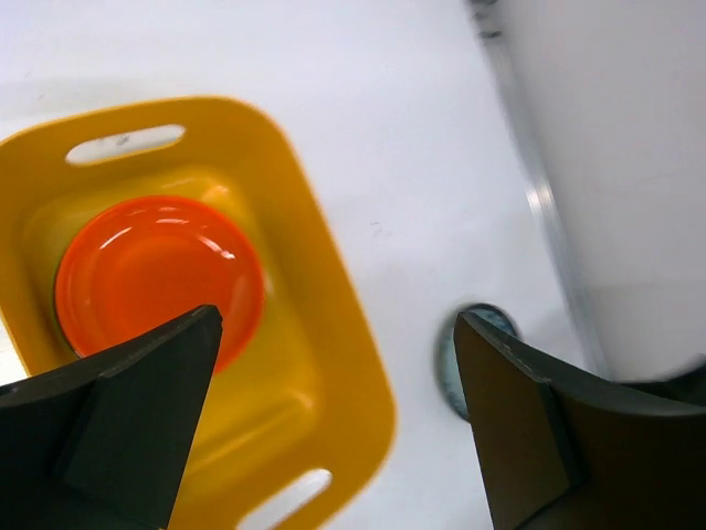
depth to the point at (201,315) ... 13.5cm
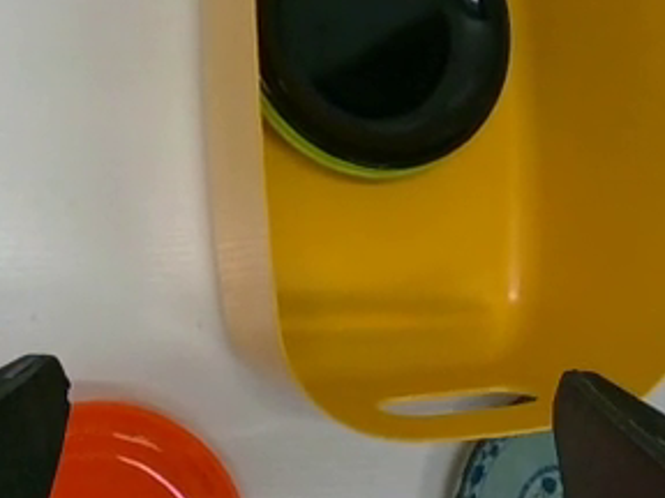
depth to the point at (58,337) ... 41.7cm
